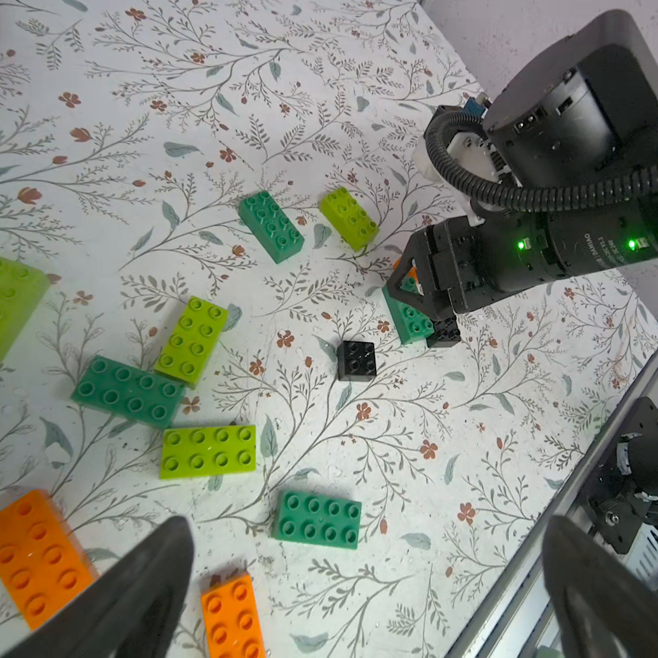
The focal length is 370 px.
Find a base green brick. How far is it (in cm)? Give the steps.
Pixel: (261, 213)
Opposite edges: (248, 197), (292, 254)
Size in the image = sqrt((292 - 248)^2 + (254 - 197)^2) = 72 px
Actual size ≈ 6.6 cm
Distance = focal length * actual size / size in the image = 370 * 6.6 / 72 = 33.9 cm
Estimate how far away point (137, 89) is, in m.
0.38
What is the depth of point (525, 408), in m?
0.43
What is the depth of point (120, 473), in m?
0.26
